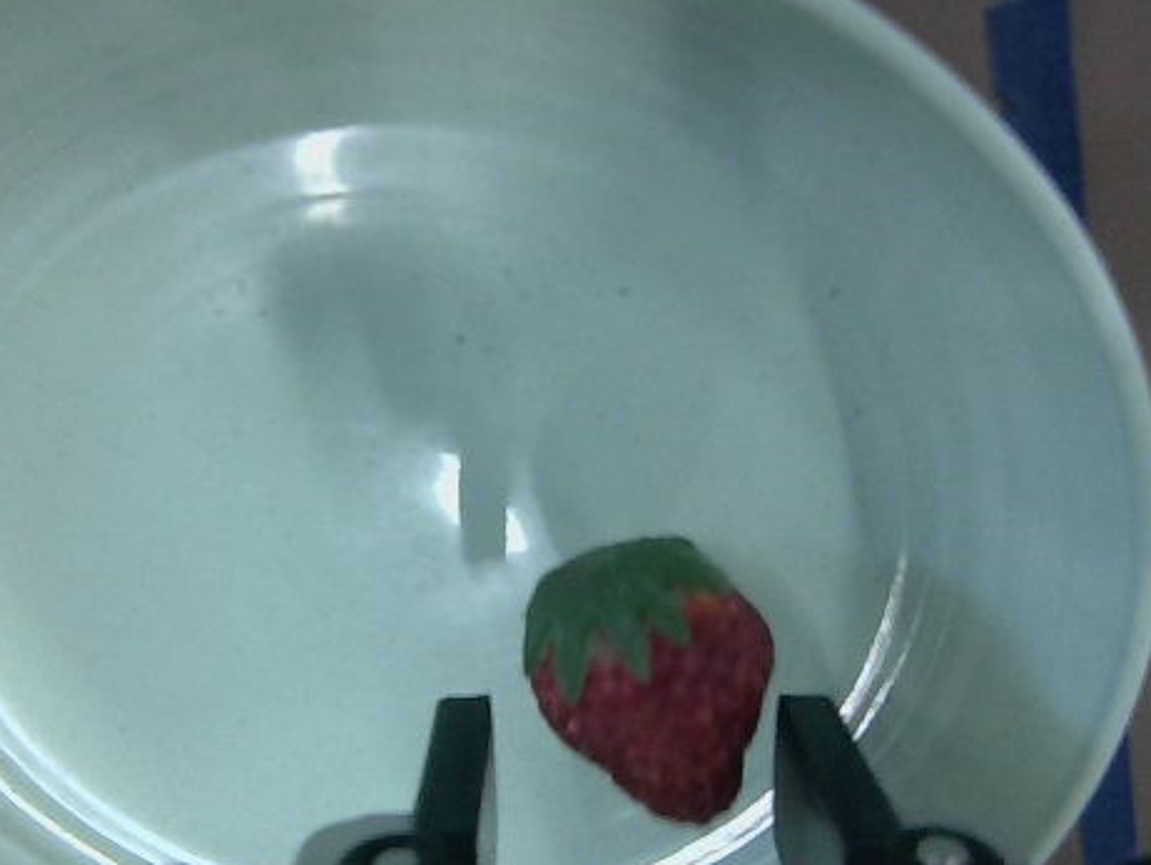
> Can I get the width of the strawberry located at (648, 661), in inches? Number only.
1.5
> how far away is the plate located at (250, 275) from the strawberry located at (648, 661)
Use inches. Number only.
2.8
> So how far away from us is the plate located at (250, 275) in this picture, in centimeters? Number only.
14.7
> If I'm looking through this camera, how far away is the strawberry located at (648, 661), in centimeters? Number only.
15.1
